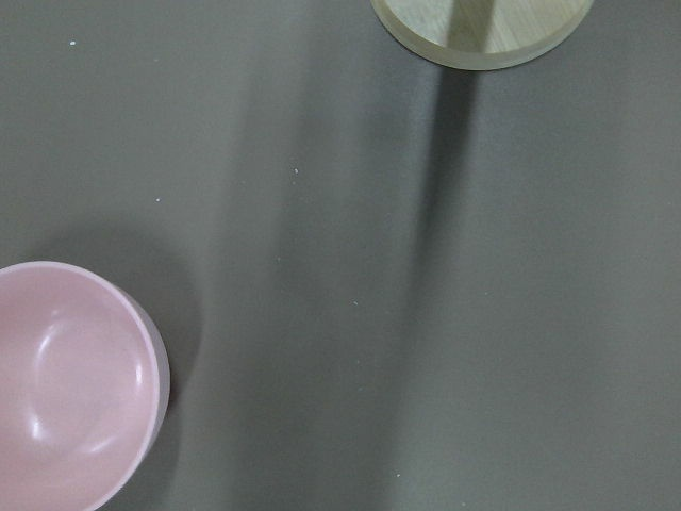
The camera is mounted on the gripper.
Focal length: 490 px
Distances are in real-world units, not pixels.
Q: Next, the distance between the spot at pixel [658, 117] and the spot at pixel [487, 190].
A: 4.4 in
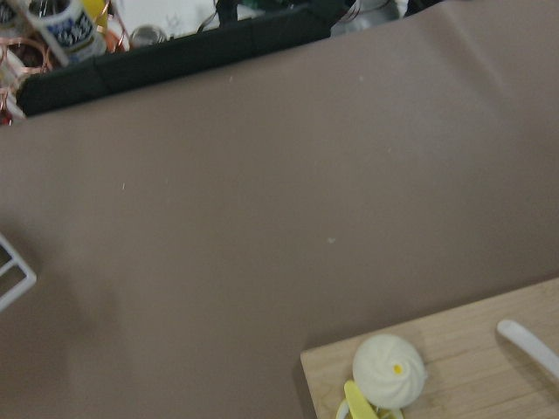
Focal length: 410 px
Q: Next, the distance between the spot at pixel [58, 25] and the spot at pixel [298, 105].
A: 11.5 in
